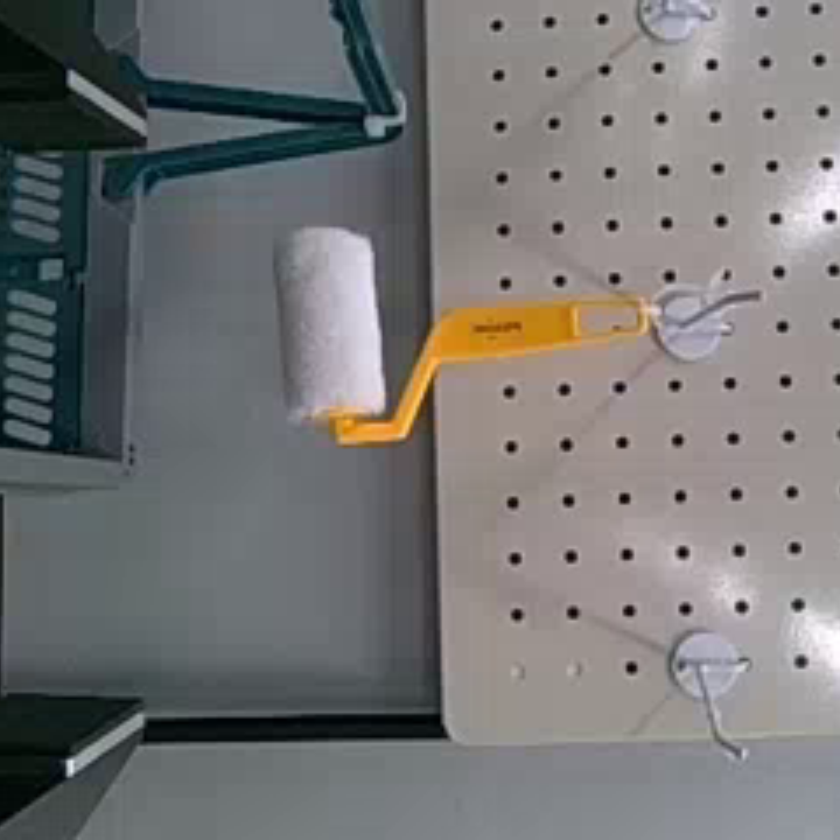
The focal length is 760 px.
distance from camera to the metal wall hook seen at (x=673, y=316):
395 mm
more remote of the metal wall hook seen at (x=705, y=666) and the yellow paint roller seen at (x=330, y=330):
the metal wall hook
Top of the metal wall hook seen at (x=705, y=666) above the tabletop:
53 mm
